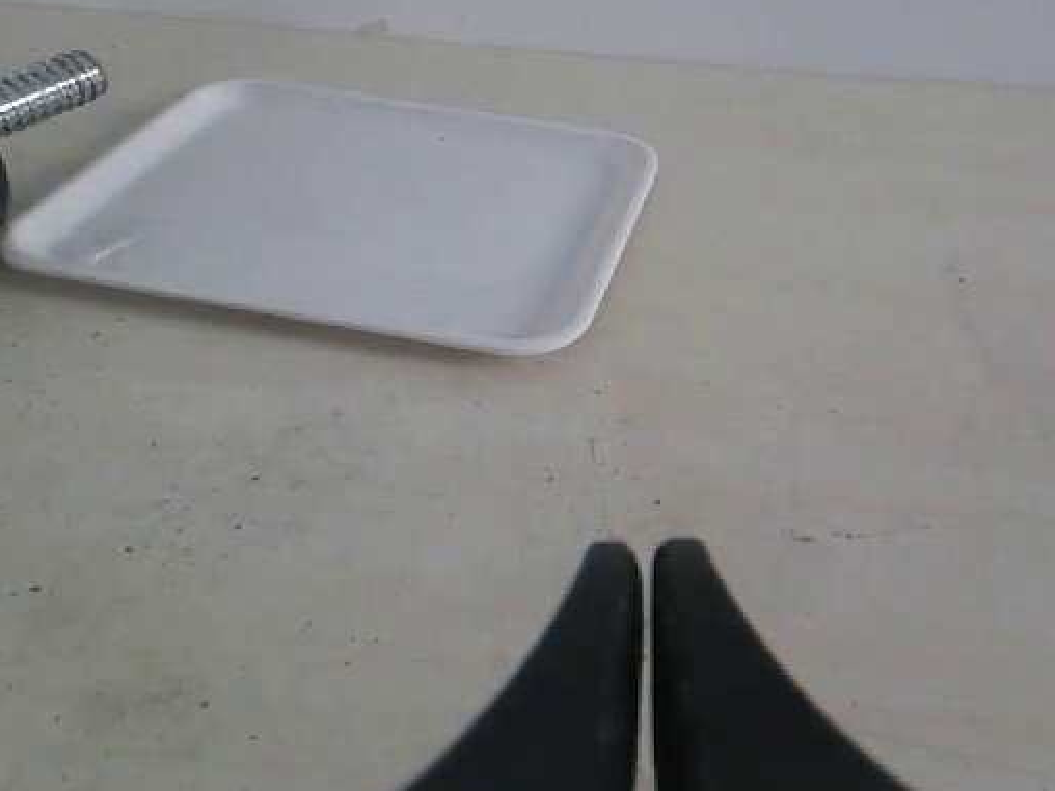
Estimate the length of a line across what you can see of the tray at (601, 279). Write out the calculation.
Physical size ≈ 26.3 cm
Edges: (81, 170), (619, 253)
Size in the image = √((619 - 81)² + (253 - 170)²) = 544 px
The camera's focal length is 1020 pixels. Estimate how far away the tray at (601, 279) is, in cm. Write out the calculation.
Depth = focal length · physical size / size in the image = 1020 · 26.3 / 544 = 49.3 cm
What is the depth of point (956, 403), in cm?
39.9
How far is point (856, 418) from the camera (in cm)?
38.9
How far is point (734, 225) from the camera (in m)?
0.501
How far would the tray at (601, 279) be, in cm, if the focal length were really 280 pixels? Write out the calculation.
Depth = focal length · physical size / size in the image = 280 · 26.3 / 544 = 13.5 cm
